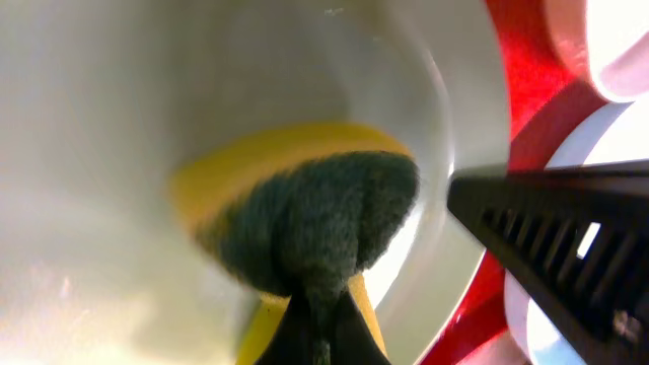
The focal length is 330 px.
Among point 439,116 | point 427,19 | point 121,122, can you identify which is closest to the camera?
point 121,122

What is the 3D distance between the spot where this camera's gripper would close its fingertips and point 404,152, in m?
0.053

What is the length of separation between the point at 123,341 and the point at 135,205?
42 mm

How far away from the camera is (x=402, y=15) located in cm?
9.5

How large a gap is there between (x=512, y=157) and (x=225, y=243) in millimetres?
135

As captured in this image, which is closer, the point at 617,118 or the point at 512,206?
the point at 512,206

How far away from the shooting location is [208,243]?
89 mm

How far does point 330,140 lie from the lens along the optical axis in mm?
94

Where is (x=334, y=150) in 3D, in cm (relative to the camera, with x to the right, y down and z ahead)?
(0.2, -0.9, 9.1)

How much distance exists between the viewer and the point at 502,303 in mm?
202

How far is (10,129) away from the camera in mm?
64

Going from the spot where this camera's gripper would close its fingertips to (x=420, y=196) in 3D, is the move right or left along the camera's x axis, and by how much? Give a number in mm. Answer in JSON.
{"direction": "right", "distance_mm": 38}

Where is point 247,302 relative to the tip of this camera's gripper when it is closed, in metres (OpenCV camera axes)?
(-0.025, 0.005, 0.011)

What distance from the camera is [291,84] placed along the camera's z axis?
0.294ft

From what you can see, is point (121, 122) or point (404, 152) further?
point (404, 152)

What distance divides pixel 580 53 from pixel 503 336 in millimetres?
163

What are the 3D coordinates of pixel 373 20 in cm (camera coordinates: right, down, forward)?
(1.3, -4.6, 9.3)

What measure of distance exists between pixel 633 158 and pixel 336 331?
0.785ft

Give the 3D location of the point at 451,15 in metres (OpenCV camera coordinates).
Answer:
(0.037, -0.050, 0.098)

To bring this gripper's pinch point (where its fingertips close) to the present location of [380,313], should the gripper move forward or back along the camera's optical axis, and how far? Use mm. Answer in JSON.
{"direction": "forward", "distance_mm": 50}

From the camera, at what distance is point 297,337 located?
6.3 centimetres

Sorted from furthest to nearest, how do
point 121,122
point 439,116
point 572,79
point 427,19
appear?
1. point 572,79
2. point 439,116
3. point 427,19
4. point 121,122

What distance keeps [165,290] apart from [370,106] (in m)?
0.081

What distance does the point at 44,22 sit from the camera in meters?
0.061

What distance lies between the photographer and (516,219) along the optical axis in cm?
11.0

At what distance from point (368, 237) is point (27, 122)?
0.083m

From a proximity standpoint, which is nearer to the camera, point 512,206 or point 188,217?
point 188,217
